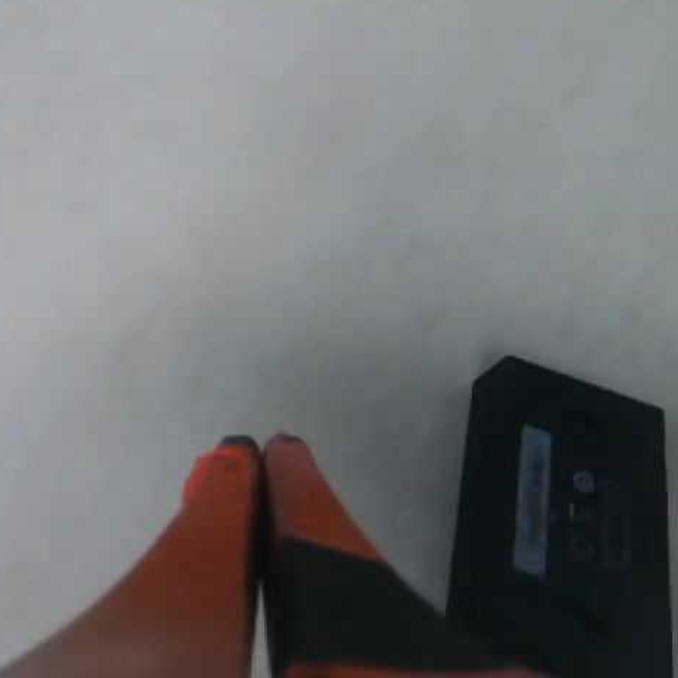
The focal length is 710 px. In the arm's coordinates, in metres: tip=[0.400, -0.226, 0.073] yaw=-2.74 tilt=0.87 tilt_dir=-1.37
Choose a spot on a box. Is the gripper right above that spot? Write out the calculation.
Box: pixel (565, 520)
Spot straight below the gripper: (191, 559)
Error right in the picture ≈ 0.094 m
Error up in the picture ≈ 0.009 m
Picture right, in the arm's axes = (cos(yaw), sin(yaw)) = (cos(-2.74), sin(-2.74)) = (-0.920, -0.391)
Picture up, in the arm's axes = (-sin(yaw), cos(yaw)) = (0.391, -0.920)
Move = error right * picture right + error up * picture up = 0.094 * (-0.920, -0.391) + 0.009 * (0.391, -0.920) = (-0.083, -0.045) m
Target = tip + move = (0.400, -0.226) + (-0.083, -0.045) = (0.317, -0.271) m
Length of the move = sqrt((-0.083)^2 + (-0.045)^2) = 0.094 m
Lined up (within 0.02 m)? 0.094 >= 0.02, so no
